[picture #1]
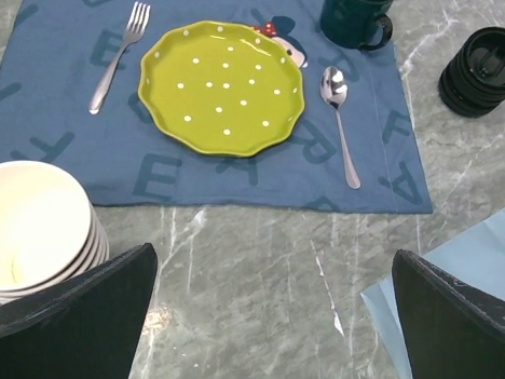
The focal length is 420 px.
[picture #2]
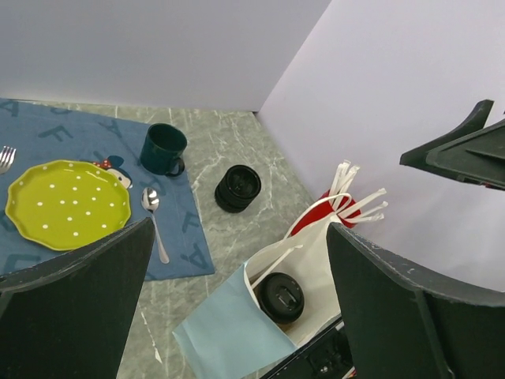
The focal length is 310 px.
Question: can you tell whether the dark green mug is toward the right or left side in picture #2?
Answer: left

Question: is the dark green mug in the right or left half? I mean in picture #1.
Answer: right

